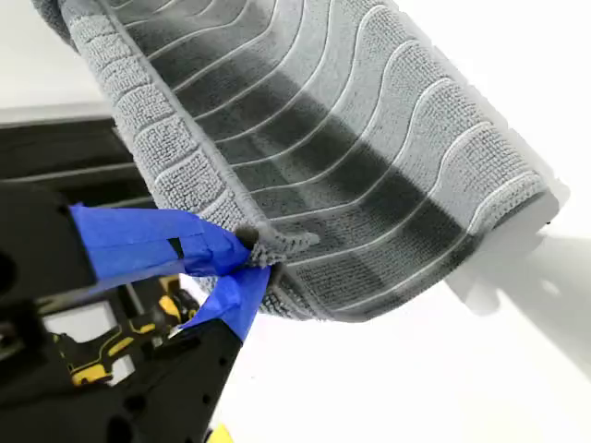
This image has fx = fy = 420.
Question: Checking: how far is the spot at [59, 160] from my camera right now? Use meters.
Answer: 2.133 meters

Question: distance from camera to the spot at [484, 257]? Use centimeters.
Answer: 19.5 centimeters

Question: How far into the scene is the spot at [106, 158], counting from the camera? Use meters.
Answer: 2.274 meters

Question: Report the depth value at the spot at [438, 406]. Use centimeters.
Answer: 23.5 centimeters

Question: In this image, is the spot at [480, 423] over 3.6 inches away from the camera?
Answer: yes

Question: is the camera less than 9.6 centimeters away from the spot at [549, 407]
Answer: no

